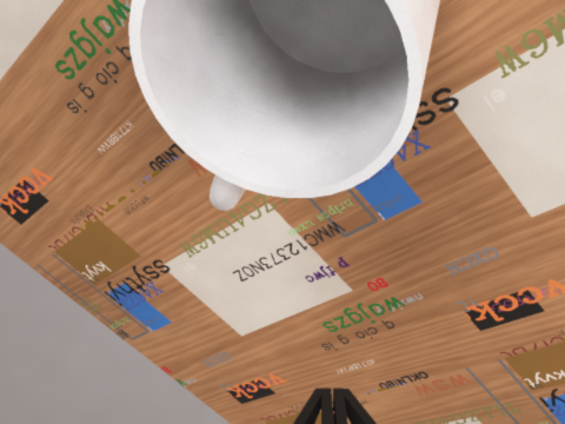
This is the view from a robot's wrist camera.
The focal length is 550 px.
- farthest of the mug at pixel (284, 87) and the spot at pixel (253, 309): the spot at pixel (253, 309)
- camera depth of the spot at pixel (172, 369): 16 inches
- line length the mug at pixel (284, 87) to the spot at pixel (277, 381): 9 inches
- estimated 3D distance, the spot at pixel (253, 309) to the spot at pixel (449, 97): 7 inches
- the spot at pixel (277, 381) distance to camera: 15 inches
- straight-line distance the spot at pixel (172, 369) to the spot at pixel (432, 258): 9 inches
